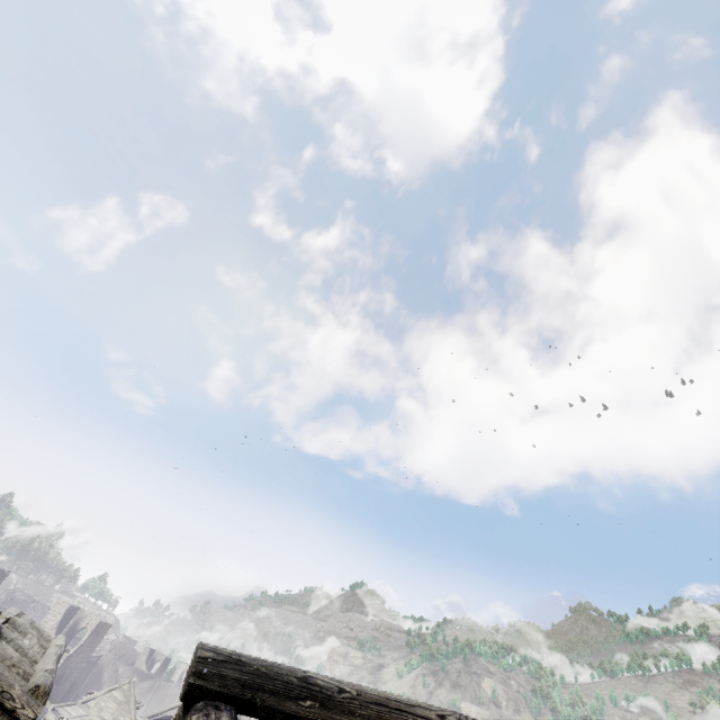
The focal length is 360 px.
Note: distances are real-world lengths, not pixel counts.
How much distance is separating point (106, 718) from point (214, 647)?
45.5 metres

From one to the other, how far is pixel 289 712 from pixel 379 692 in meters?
1.06

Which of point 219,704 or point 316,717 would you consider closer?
point 219,704

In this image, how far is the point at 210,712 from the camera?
3135mm

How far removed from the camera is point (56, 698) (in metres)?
45.9

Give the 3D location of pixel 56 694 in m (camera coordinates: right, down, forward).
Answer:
(-38.53, 42.53, 45.75)

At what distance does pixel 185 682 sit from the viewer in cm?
344

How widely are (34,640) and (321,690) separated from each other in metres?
15.7

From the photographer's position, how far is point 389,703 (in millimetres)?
3895

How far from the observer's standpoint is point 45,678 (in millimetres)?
8922

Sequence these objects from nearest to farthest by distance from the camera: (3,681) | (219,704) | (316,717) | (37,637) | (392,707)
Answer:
(219,704), (316,717), (392,707), (3,681), (37,637)

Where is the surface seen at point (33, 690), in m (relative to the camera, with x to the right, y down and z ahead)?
(-7.64, 7.72, 8.41)

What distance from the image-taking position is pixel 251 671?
353 centimetres

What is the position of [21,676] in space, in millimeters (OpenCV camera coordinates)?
(-9016, 8446, 9602)

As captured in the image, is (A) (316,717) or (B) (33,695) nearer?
(A) (316,717)

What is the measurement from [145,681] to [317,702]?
10217 centimetres

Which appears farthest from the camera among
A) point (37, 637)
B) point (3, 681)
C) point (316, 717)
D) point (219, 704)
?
point (37, 637)

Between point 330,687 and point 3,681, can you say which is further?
point 3,681

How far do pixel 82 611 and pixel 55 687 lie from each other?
35.6ft

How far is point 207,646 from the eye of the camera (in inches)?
140

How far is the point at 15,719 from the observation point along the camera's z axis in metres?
7.95

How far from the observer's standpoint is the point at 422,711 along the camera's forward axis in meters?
3.99

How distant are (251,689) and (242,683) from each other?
10cm
